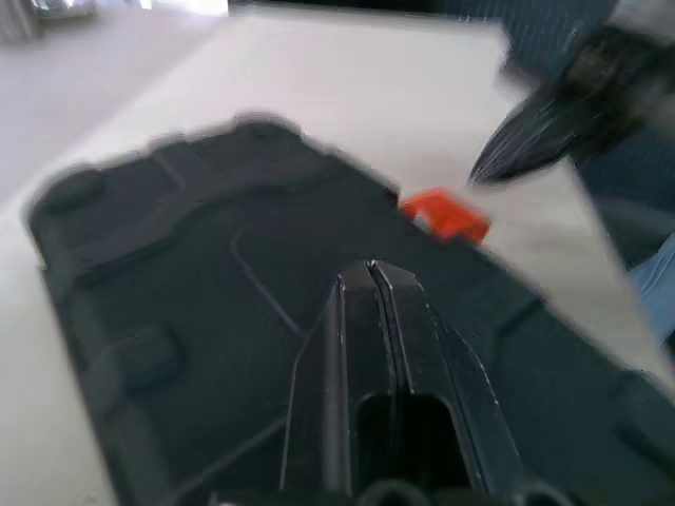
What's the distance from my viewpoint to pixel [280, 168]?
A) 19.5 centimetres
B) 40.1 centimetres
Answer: A
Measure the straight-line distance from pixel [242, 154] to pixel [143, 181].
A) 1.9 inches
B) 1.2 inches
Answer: A
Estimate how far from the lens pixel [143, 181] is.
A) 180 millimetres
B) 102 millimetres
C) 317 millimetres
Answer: A
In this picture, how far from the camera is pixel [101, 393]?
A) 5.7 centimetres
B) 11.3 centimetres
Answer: B
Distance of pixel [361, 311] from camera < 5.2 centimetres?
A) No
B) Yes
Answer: A
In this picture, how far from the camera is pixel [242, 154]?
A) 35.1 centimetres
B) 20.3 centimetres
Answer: B
